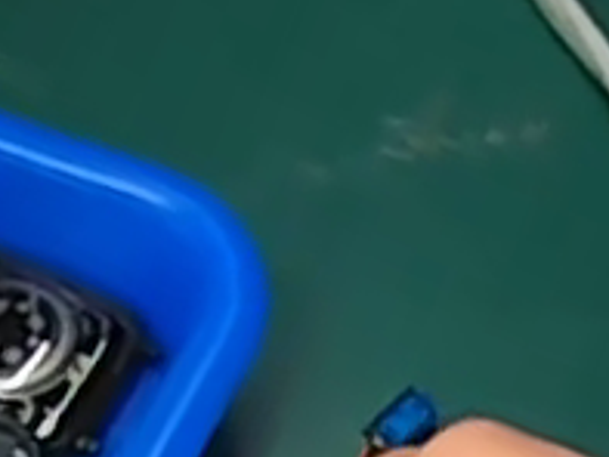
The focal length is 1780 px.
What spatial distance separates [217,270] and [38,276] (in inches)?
1.47

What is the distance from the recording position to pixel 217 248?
0.315 meters

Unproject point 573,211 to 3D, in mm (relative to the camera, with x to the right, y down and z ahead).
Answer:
(56, -4, 377)

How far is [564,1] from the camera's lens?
0.406 meters

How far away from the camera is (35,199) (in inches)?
12.96

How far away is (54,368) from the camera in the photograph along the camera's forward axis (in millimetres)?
311

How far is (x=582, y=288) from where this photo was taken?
37.1 centimetres

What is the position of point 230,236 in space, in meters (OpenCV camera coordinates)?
(-0.013, 0.001, 0.315)

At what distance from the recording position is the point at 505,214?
0.379m

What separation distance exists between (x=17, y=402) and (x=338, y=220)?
0.314 ft

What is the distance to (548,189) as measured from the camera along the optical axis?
0.380m

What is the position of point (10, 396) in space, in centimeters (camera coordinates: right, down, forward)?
(-5.1, 2.9, 30.8)

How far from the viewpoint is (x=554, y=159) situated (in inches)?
15.18

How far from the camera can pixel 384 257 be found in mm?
375
